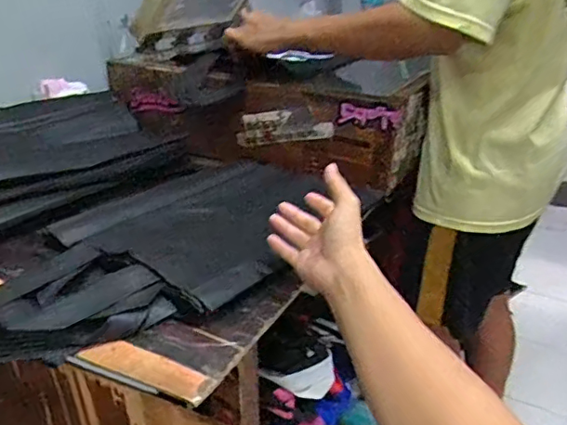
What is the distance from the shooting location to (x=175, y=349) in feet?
1.755

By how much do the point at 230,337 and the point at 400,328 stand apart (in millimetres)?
189

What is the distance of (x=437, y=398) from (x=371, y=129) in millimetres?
583

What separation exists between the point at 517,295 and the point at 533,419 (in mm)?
494

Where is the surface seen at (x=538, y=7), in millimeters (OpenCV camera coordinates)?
(408, -328, 870)

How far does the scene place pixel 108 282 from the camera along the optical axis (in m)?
0.579

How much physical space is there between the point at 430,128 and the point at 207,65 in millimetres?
439

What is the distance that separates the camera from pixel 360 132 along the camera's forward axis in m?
0.920

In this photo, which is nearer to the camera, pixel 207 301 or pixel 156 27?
pixel 207 301

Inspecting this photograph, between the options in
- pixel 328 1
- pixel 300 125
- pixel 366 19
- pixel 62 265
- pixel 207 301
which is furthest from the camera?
pixel 328 1

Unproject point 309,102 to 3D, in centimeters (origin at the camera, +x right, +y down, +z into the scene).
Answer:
(4.6, -19.3, 95.1)

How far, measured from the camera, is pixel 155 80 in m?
1.091

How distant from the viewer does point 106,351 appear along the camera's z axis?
52.7 cm

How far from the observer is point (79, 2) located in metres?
1.290

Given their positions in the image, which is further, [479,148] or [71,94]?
[71,94]

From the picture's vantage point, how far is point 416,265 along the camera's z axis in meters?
1.101

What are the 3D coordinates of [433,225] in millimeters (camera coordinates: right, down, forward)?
(282, 25, 1022)

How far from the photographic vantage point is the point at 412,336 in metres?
0.425

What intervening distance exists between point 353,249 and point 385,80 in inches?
20.36

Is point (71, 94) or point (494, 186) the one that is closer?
point (494, 186)

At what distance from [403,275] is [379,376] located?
734 millimetres

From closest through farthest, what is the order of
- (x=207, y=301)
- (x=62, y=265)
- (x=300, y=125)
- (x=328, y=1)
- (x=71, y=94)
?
(x=207, y=301) → (x=62, y=265) → (x=300, y=125) → (x=71, y=94) → (x=328, y=1)

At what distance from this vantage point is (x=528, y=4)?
86.5 cm
